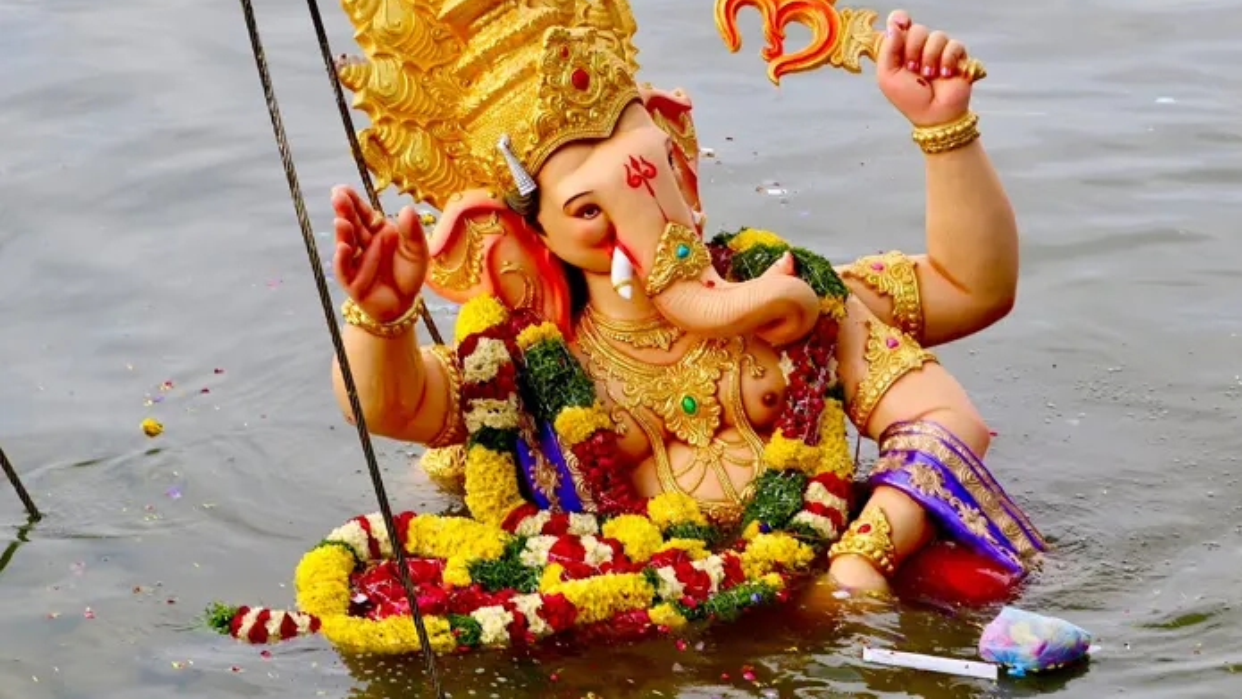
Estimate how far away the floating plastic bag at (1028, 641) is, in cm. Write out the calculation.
Opposite edges: (982, 632), (1087, 657)
Physical size: about 18.6 cm
Apparent size = sqrt((1087 - 982)^2 + (657 - 632)^2) = 108 px
Focal length: about 4690 px
Depth = focal length * physical size / apparent size = 4690 * 18.6 / 108 = 807.7 cm
